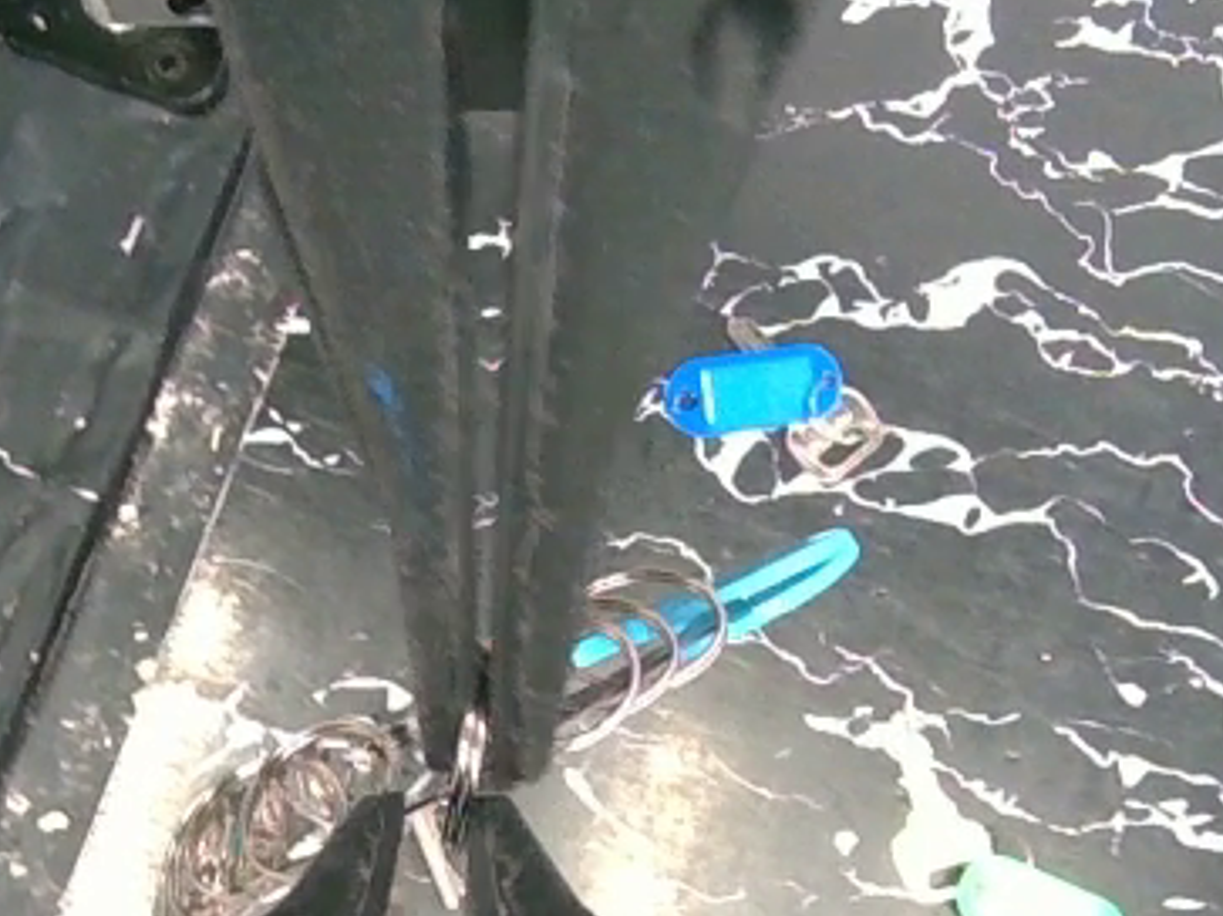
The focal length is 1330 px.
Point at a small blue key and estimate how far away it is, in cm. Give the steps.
Position in the image: (763, 388)
Edge pixels: (664, 403), (841, 379)
Size in the image = sqrt((841 - 664)^2 + (403 - 379)^2) = 179 px
True size ≈ 4.9 cm
Depth = focal length * true size / size in the image = 1330 * 4.9 / 179 = 36.4 cm
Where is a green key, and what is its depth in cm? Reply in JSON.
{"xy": [1009, 900], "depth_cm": 35.9}
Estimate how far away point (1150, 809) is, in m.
0.365
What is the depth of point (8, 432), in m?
0.376
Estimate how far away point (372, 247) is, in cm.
10.5
